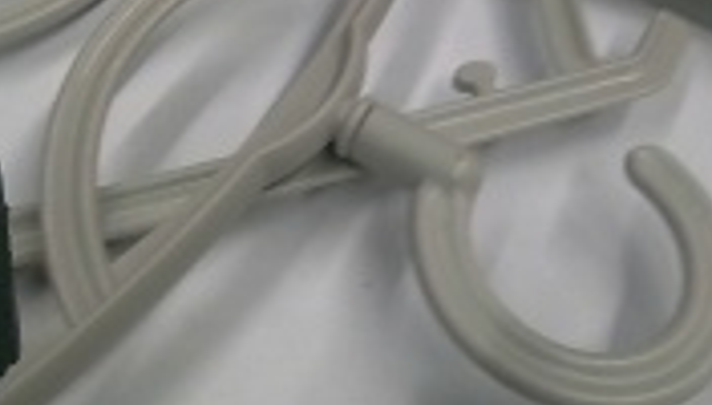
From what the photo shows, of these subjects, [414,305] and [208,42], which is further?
[208,42]

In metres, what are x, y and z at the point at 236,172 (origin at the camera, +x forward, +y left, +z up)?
(0.176, 0.024, 0.006)

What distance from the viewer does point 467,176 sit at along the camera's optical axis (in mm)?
181

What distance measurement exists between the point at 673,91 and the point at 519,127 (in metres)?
0.055

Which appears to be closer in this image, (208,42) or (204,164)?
(204,164)

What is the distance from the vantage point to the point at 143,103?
0.199 metres

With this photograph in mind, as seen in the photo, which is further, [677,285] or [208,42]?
[208,42]

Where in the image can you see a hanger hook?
(600, 378)

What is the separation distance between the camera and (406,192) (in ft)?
0.628

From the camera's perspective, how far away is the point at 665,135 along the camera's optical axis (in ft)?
0.698

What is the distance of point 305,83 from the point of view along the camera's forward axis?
19.3 centimetres

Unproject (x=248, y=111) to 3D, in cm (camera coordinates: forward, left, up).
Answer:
(20.1, 2.5, 2.1)

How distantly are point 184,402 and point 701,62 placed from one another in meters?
0.158

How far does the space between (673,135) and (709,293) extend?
1.87 inches

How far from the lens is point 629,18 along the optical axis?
9.08 inches

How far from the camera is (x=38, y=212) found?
0.170m

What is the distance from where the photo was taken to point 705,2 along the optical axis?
8.90 inches

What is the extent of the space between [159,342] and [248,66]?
0.238 ft
